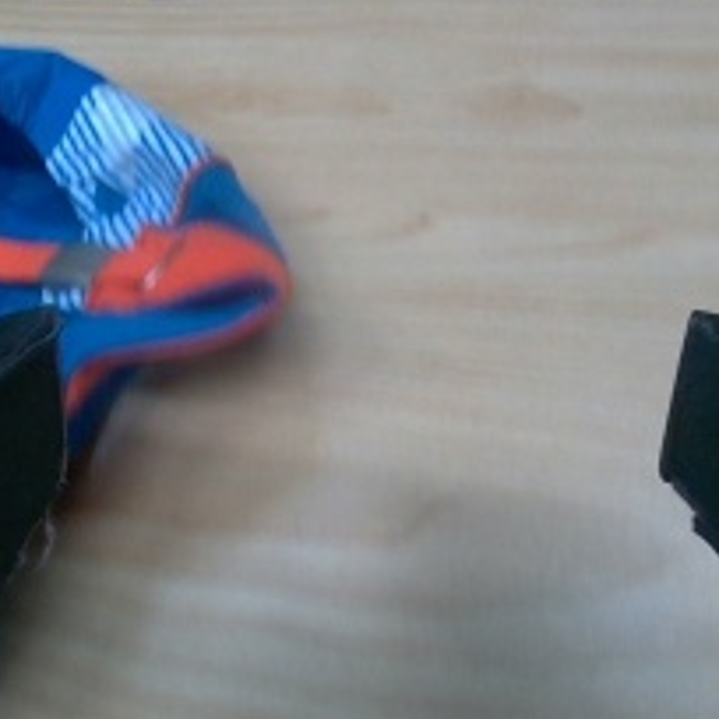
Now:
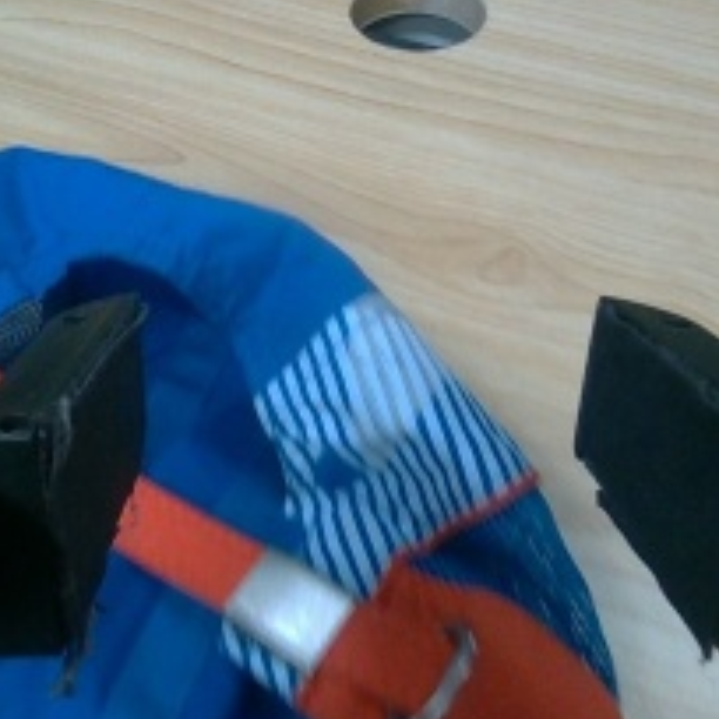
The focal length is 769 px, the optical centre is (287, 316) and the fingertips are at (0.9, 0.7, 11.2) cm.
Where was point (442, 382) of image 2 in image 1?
[156, 117]
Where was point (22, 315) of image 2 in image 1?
out of view
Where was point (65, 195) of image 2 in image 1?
out of view
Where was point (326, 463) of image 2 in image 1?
[100, 194]
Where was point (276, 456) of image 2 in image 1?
[69, 194]
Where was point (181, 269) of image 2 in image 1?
out of view
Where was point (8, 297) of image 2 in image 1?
out of view
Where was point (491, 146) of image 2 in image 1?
[230, 40]
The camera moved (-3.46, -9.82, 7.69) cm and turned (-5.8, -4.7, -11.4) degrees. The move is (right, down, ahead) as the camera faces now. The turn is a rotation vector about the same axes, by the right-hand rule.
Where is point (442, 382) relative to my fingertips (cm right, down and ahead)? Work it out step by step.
Match in image 1: (156, 117)
Lens distortion: small
With the camera's turn undone = (156, 117) rotated by (5.8, 4.7, 11.4) degrees = (267, 17)
Parallax in y = 17 − 382 = -365 px
Pixels from centre = 17 − 316 = -299 px
Depth = (focal length × move down − pixels from centre × move ahead) ÷ parallax = (769 × (-9.82) − (-299) × 7.69) ÷ (-365) = (-7551.58 − (-2299.31)) ÷ (-365) = -5252.27 ÷ (-365) = 14.4 cm
Right of the camera = (x − centre x) × depth ÷ focal length = (442 − 287) × 14.4 ÷ 769 = 2.9 cm
Down from the camera = (y − centre y) × depth ÷ focal length = (382 − 316) × 14.4 ÷ 769 = 1.2 cm
From the fingertips = (right, down, depth) − fingertips = (2.9, 1.2, 14.4) − (0.9, 0.7, 11.2) = (2.0, 0.5, 3.2) cm
Would the fingertips close on that exact spot? no
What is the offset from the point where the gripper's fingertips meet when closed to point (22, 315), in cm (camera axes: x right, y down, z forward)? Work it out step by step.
Match in image 1: out of view, so can't triangulate
Depth ≈ 15.6 cm
Right of the camera = (x − centre x) × depth ÷ focal length = (22 − 287) × 15.6 ÷ 769 = -5.4 cm
Down from the camera = (y − centre y) × depth ÷ focal length = (315 − 316) × 15.6 ÷ 769 = 0.0 cm
From the fingertips = (right, down, depth) − fingertips = (-5.4, 0.0, 15.6) − (0.9, 0.7, 11.2) = (-6.3, -0.7, 4.4) cm
Would the fingertips close on that exact spot? no
